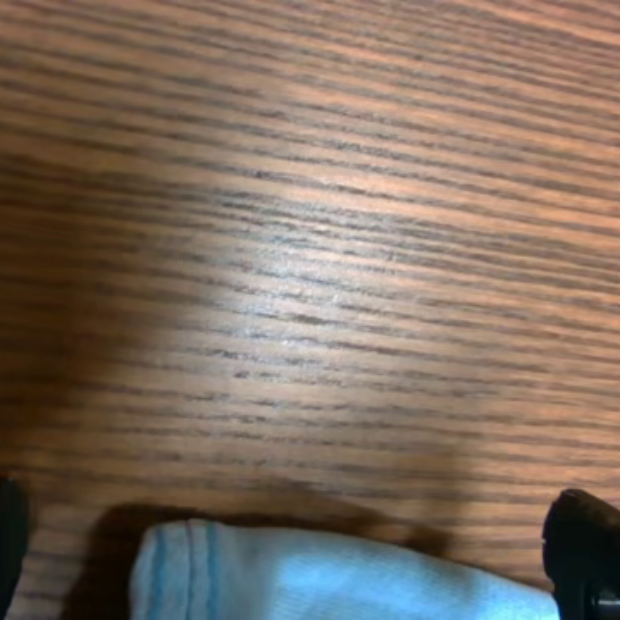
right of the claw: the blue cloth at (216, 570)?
nope
